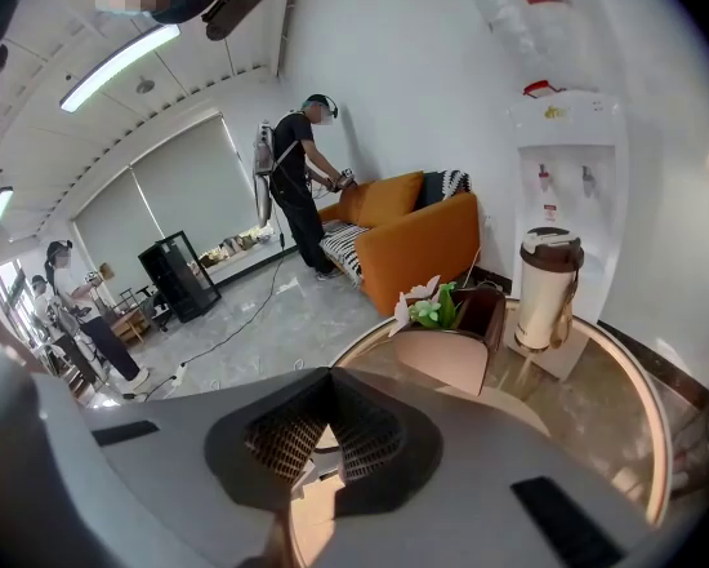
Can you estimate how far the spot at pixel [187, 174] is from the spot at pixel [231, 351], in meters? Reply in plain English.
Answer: The distance of the spot at pixel [231, 351] from the spot at pixel [187, 174] is about 2.778 m.
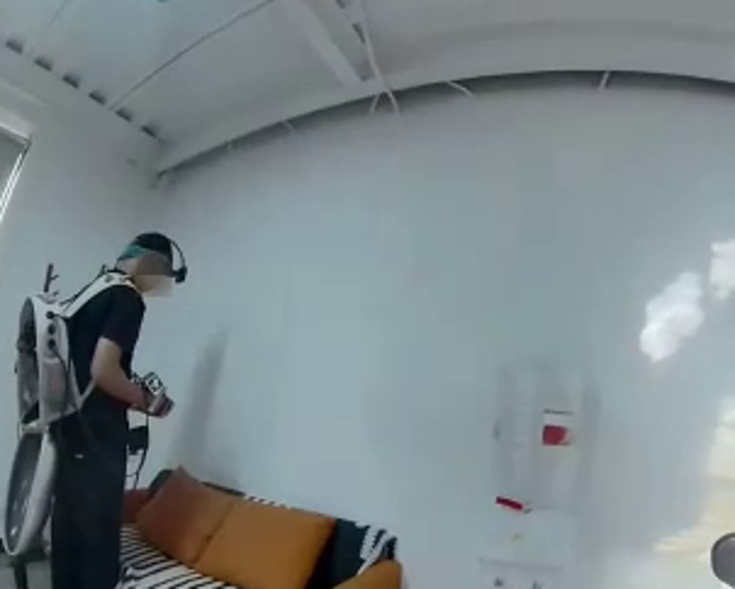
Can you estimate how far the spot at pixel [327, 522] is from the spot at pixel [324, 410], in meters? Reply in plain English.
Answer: The distance of the spot at pixel [324, 410] from the spot at pixel [327, 522] is about 0.471 m.
